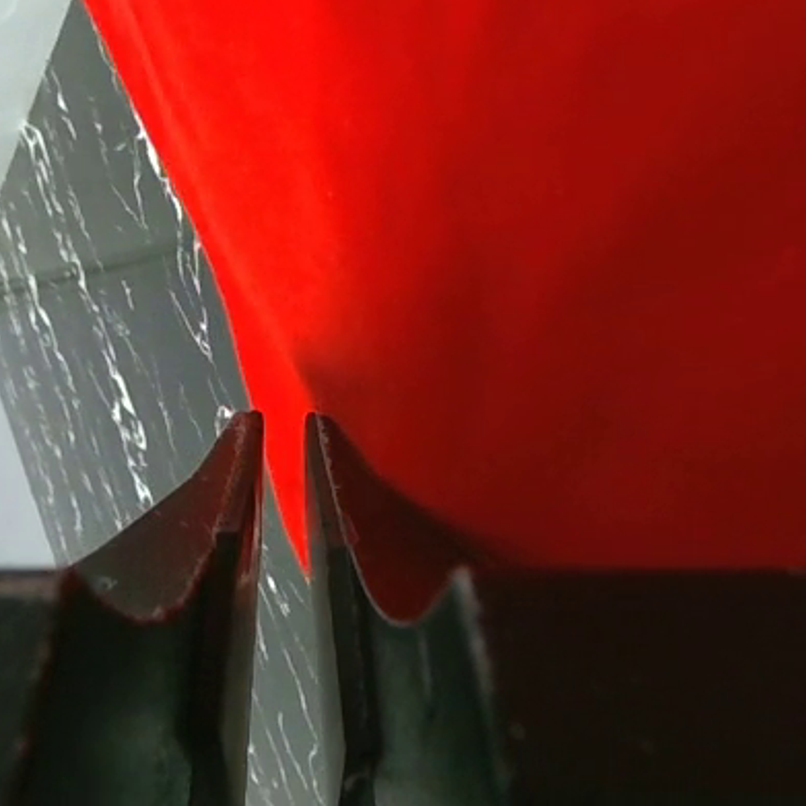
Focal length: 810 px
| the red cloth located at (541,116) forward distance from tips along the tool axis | 2.3 centimetres |
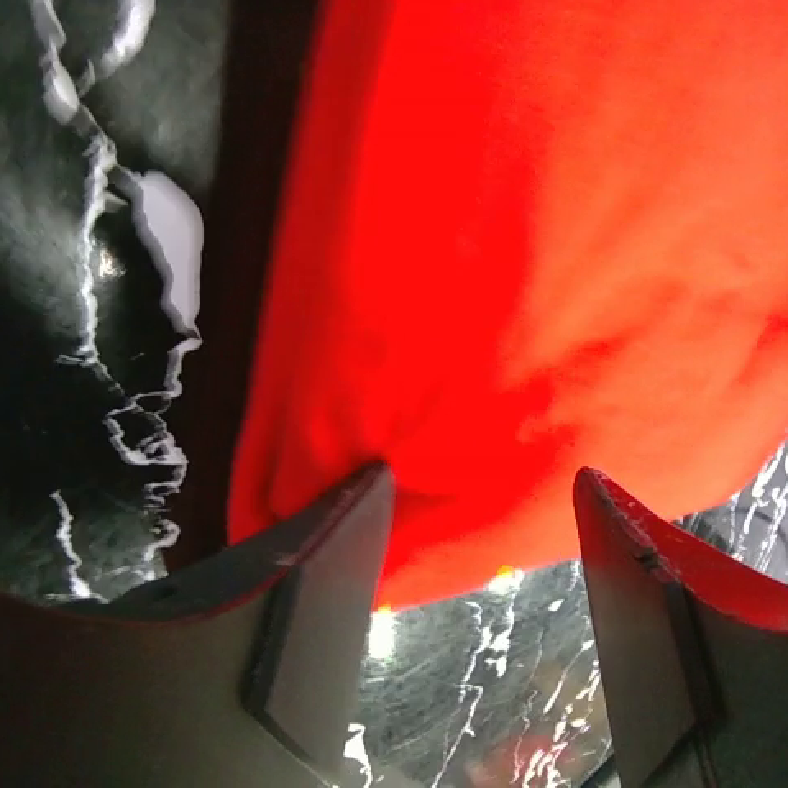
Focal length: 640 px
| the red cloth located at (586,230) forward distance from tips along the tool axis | 4.8 centimetres |
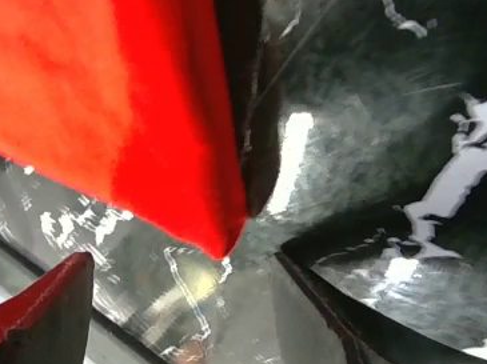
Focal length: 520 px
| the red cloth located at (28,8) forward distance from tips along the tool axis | 2.9 centimetres |
